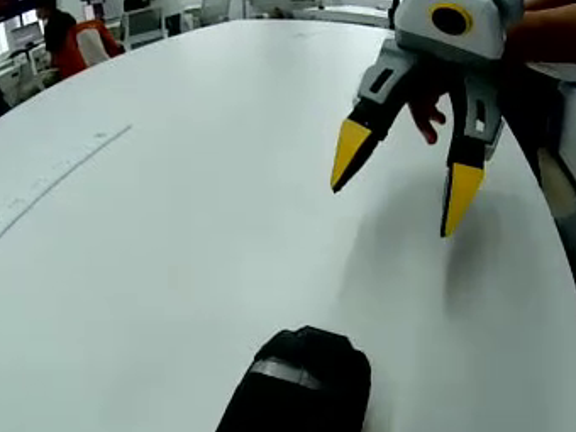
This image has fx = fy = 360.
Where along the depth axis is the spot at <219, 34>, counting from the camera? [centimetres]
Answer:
119.8
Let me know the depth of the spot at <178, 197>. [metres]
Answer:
0.339
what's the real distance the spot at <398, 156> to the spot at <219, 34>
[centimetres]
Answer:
107.3
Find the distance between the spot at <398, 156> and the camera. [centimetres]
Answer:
40.3
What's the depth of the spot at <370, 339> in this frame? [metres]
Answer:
0.211
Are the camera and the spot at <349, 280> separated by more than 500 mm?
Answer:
no
